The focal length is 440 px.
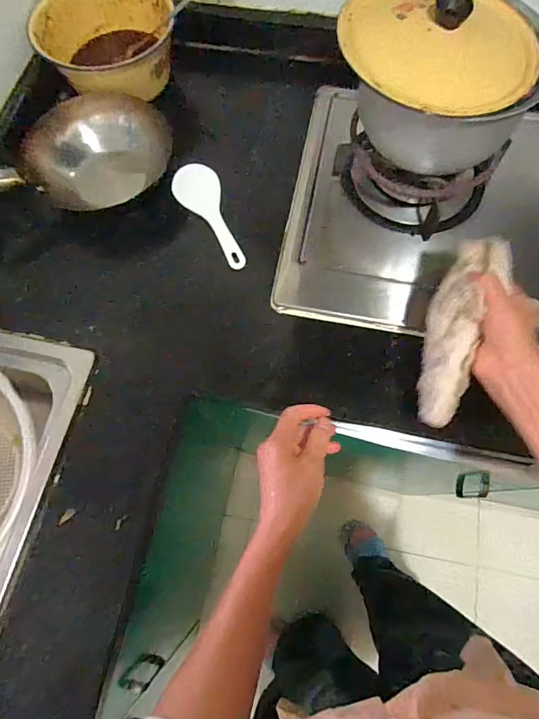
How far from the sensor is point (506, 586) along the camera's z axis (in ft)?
3.464

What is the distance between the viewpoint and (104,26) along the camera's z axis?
0.698m

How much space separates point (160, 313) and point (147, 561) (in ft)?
1.010

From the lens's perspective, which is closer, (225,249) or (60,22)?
(225,249)

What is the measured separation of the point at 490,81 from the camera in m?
0.426

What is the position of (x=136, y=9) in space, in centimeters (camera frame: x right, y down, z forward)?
(-21.5, -56.7, 68.7)

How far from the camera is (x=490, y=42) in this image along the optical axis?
437mm

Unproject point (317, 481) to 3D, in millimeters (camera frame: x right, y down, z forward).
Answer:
(41, 103, 378)

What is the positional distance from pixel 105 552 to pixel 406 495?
2.881 feet

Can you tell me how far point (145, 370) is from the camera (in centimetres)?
57.7

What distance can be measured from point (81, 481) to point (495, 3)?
71.2cm

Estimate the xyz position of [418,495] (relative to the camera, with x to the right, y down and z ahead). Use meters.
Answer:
(0.398, 0.361, 1.172)

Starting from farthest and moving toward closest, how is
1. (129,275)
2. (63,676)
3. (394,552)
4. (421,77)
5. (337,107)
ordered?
(394,552) > (337,107) > (129,275) > (63,676) > (421,77)

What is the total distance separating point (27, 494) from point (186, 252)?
0.356 meters

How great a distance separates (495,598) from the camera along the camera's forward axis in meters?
1.066

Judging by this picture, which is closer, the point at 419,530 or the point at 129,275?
the point at 129,275

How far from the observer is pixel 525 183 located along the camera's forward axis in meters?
0.694

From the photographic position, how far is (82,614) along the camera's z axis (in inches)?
19.03

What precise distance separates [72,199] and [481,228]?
2.175ft

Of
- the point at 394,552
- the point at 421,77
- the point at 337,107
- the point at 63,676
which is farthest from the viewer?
the point at 394,552

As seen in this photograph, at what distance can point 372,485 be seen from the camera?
120.2cm

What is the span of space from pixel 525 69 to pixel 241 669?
610 mm

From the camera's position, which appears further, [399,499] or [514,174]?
[399,499]
